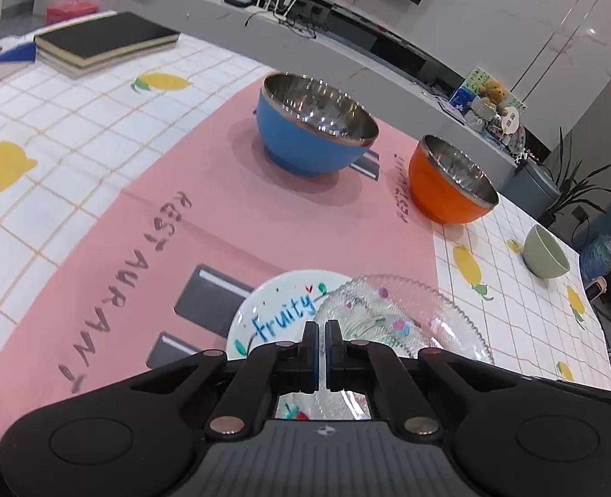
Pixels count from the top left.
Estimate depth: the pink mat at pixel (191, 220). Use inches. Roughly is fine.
Approx. 10in.
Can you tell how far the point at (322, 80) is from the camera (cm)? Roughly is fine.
Approx. 145cm.
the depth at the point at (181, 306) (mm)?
Approx. 202mm.
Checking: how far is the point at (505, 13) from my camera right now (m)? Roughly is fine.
Approx. 1.18m.
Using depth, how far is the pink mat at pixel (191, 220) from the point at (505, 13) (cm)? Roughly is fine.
Approx. 191cm.
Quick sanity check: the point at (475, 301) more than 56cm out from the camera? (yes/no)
No.
